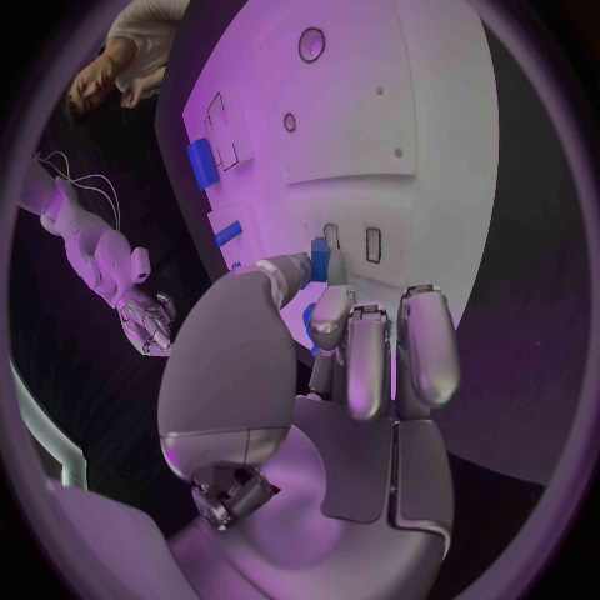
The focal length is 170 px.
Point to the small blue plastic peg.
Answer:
[320, 261]

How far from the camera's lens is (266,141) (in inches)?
5.26

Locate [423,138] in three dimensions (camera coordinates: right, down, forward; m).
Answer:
(0.069, -0.075, 0.066)

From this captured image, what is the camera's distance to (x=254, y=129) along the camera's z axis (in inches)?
5.22

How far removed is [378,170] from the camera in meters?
0.089

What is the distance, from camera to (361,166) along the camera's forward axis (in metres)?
0.094

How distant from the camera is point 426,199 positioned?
0.083 meters

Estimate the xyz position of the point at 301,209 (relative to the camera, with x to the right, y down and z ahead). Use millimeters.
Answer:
(-1, -67, 147)

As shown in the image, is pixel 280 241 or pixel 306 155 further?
pixel 280 241

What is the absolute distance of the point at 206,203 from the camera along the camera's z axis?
27.9 cm

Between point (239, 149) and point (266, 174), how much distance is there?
0.120ft

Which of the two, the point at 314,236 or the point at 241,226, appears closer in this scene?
the point at 314,236

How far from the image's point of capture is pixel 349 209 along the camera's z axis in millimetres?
117

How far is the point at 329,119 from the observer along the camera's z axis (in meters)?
0.089

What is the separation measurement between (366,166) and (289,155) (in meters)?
0.066

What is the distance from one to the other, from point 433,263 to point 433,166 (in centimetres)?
5.3

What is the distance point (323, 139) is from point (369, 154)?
35 mm
